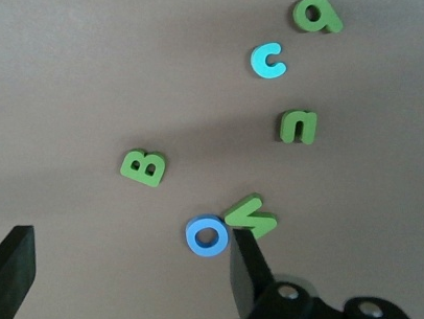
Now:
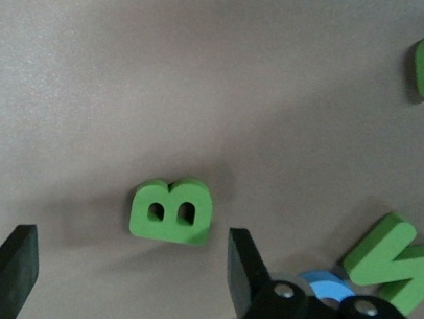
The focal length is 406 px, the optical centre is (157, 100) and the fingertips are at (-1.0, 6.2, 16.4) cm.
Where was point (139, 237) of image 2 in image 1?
[124, 176]
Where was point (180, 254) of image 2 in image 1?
[143, 189]
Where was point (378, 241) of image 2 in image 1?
[242, 205]
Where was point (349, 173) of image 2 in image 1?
[237, 168]
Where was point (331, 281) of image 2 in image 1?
[216, 221]
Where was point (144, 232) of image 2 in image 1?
[127, 174]
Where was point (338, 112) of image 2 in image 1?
[239, 136]
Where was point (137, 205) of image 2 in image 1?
[126, 160]
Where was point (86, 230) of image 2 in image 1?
[96, 166]
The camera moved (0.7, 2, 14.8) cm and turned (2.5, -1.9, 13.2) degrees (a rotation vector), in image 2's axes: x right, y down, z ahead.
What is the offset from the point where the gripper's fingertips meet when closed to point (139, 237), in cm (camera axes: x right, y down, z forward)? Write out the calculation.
In image 1: (124, 176)
Lens distortion: small
With the camera's turn undone = (124, 176) rotated by (-2.5, 1.9, -13.2) degrees = (158, 198)
Parallax in y = 198 - 237 = -39 px
Pixels from centre = 198 - 100 = 98 px
Depth = (focal length × move down - pixels from centre × move ahead) / parallax = (406 × 2 - 98 × 14.8) / (-39) = (812 - 1450.4) / (-39) = -638.4 / (-39) = 16.4 cm
Right of the camera = (x - centre x) × depth / focal length = (139 - 157) × 16.4 / 406 = -0.7 cm
Down from the camera = (y - centre y) × depth / focal length = (237 - 100) × 16.4 / 406 = 5.5 cm
Offset = (right, down, depth) - fingertips = (-0.7, 5.5, 16.4) - (-1.0, 6.2, 16.4) = (0.3, -0.7, 0.0) cm
Would the fingertips close on that exact spot? yes
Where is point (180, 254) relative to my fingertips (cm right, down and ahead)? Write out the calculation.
In image 1: (143, 189)
Lens distortion: small
With the camera's turn undone = (143, 189) rotated by (-2.5, 1.9, -13.2) degrees = (179, 207)
Parallax in y = 207 - 254 = -47 px
Pixels from centre = 207 - 100 = 107 px
Depth = (focal length × move down - pixels from centre × move ahead) / parallax = (406 × 2 - 107 × 14.8) / (-47) = (812 - 1583.6) / (-47) = -771.6 / (-47) = 16.4 cm
Right of the camera = (x - centre x) × depth / focal length = (180 - 157) × 16.4 / 406 = 0.9 cm
Down from the camera = (y - centre y) × depth / focal length = (254 - 100) × 16.4 / 406 = 6.2 cm
Offset = (right, down, depth) - fingertips = (0.9, 6.2, 16.4) - (-1.0, 6.2, 16.4) = (1.9, 0.0, 0.0) cm
Would the fingertips close on that exact spot? yes
